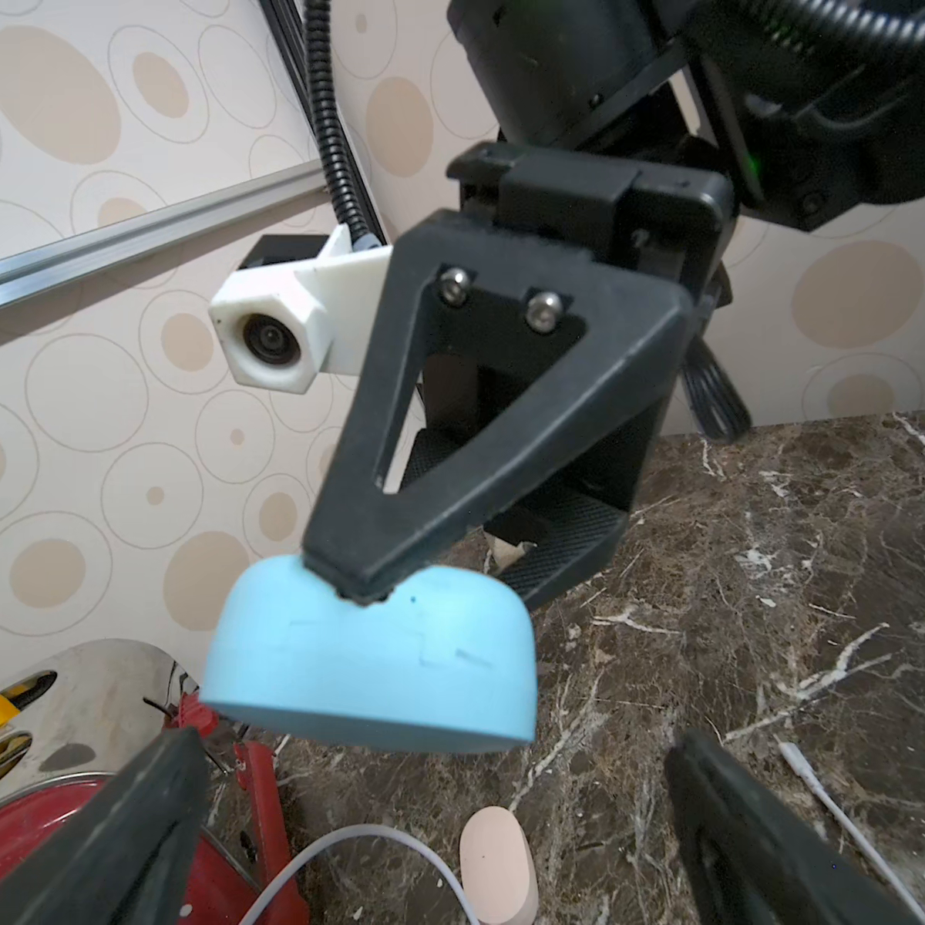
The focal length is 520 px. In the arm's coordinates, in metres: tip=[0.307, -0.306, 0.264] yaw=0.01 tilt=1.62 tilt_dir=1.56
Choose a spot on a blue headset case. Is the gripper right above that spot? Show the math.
Blue headset case: pixel (371, 674)
Where the gripper would land: (433, 754)
Offset right in the image ≈ 0.001 m
Offset up in the image ≈ -0.006 m, after correcting for the viewing angle (in raw pixels, the point is above the landing spot)
Image right, in the arm's axes = (cos(yaw), sin(yaw)) = (cos(0.01), sin(0.01)) = (1.000, 0.010)
Image up, in the arm's axes = (-sin(yaw), cos(yaw)) = (-0.010, 1.000)
Move = offset right · image right + offset up · image up = 0.001 · (1.000, 0.010) + (-0.006) · (-0.010, 1.000) = (0.001, -0.006) m
Goal = tip + move = (0.307, -0.306) + (0.001, -0.006) = (0.308, -0.312) m
Distance to move = √(0.001² + (-0.006)²) = 0.006 m
Lined up (within 0.02 m)? 0.006 < 0.02, so yes
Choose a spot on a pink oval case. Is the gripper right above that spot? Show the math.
Pink oval case: pixel (497, 863)
Where the gripper would land: (433, 754)
Offset right in the image ≈ -0.060 m, after correcting for the viewing angle (in raw pixels, the point is right of the landing spot)
Offset up in the image ≈ 0.119 m, after correcting for the viewing angle (in raw pixels, the point is below the landing spot)
Image right, in the arm's axes = (cos(yaw), sin(yaw)) = (cos(0.01), sin(0.01)) = (1.000, 0.010)
Image up, in the arm's axes = (-sin(yaw), cos(yaw)) = (-0.010, 1.000)
Move = offset right · image right + offset up · image up = -0.060 · (1.000, 0.010) + 0.119 · (-0.010, 1.000) = (-0.061, 0.118) m
Goal = tip + move = (0.307, -0.306) + (-0.061, 0.118) = (0.246, -0.188) m
Distance to move = √((-0.061)² + 0.118²) = 0.133 m
Lined up (within 0.02 m)? 0.133 ≥ 0.02, so no
